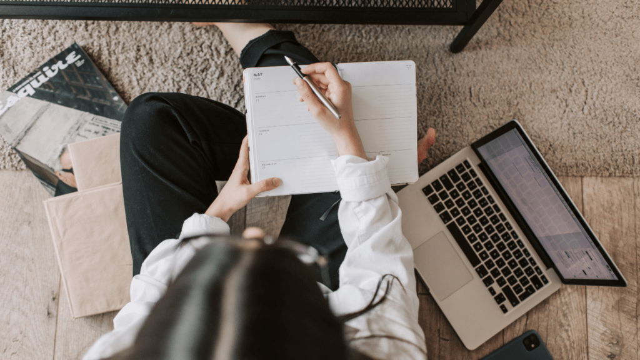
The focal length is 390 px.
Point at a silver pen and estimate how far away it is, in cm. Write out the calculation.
Location: (314, 88)
Edge pixels: (285, 56), (339, 118)
Apparent span = √((339 − 285)² + (118 − 56)²) = 82 px
Physical span ≈ 11.4 cm
Distance = focal length × physical span / apparent span = 390 × 11.4 / 82 = 54.2 cm
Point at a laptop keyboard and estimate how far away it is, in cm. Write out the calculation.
Location: (485, 235)
Edge pixels: (444, 174), (526, 299)
Apparent span = √((526 − 444)² + (299 − 174)²) = 149 px
Physical span ≈ 27.2 cm
Distance = focal length × physical span / apparent span = 390 × 27.2 / 149 = 71.2 cm
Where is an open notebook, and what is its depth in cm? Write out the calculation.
Location: (311, 143)
Edge pixels: (249, 137), (416, 112)
Apparent span = √((416 − 249)² + (137 − 112)²) = 169 px
Physical span ≈ 25.4 cm
Distance = focal length × physical span / apparent span = 390 × 25.4 / 169 = 58.6 cm
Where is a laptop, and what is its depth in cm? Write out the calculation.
Location: (497, 235)
Edge pixels: (435, 168), (551, 292)
Apparent span = √((551 − 435)² + (292 − 168)²) = 170 px
Physical span ≈ 30.9 cm
Distance = focal length × physical span / apparent span = 390 × 30.9 / 170 = 70.9 cm
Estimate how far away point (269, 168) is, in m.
0.579
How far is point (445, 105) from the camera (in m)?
0.802
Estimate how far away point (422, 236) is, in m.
0.706
